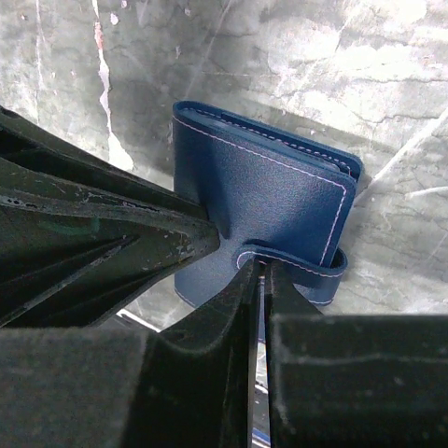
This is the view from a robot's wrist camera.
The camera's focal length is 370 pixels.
**How far must the jaws travel forward to reach the level of the card holder located at column 276, row 190? (Unit: cm) Round it. Reply in plain English.**
Approximately 1 cm.

